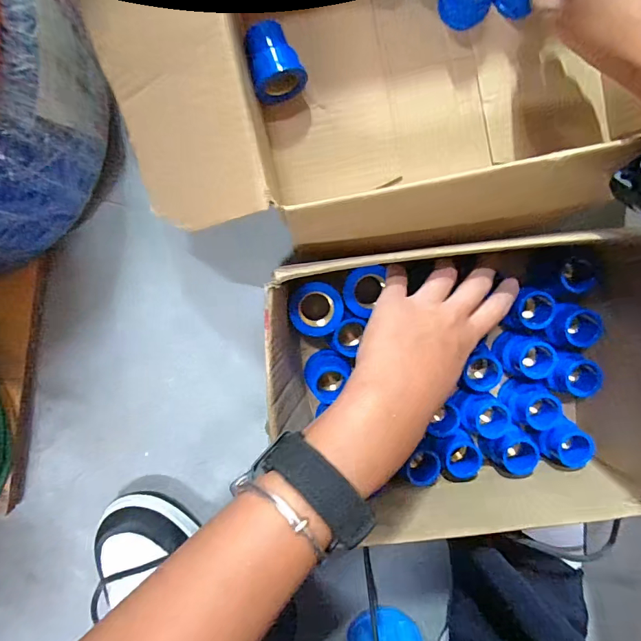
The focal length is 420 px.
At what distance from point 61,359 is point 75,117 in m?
0.203

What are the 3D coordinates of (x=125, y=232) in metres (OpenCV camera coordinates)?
(-0.165, -0.075, 0.359)

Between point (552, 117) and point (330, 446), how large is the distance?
1.122 feet

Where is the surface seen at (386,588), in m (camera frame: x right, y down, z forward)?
(0.070, 0.287, 0.454)

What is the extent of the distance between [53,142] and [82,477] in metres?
0.294

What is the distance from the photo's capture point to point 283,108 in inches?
13.83

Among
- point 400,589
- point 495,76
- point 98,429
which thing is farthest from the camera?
point 400,589

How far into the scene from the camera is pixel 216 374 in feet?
1.266

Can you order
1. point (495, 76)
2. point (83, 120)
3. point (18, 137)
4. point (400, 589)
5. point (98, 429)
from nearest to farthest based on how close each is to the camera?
point (18, 137)
point (83, 120)
point (495, 76)
point (98, 429)
point (400, 589)

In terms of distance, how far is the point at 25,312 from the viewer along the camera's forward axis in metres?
0.355

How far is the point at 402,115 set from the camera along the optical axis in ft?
1.181

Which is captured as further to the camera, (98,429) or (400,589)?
(400,589)

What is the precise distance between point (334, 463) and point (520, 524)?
0.842 ft

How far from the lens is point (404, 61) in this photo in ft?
1.163

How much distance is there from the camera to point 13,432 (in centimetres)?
37.2

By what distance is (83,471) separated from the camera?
15.64 inches

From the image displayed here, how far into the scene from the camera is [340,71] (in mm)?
354

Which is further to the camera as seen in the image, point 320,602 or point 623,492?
point 320,602

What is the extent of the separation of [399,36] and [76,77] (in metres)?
0.251

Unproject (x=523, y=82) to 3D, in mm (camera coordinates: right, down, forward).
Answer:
(171, -200, 358)

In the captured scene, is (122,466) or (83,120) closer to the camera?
(83,120)

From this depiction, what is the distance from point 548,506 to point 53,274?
47.0cm

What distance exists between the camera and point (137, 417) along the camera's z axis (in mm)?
394
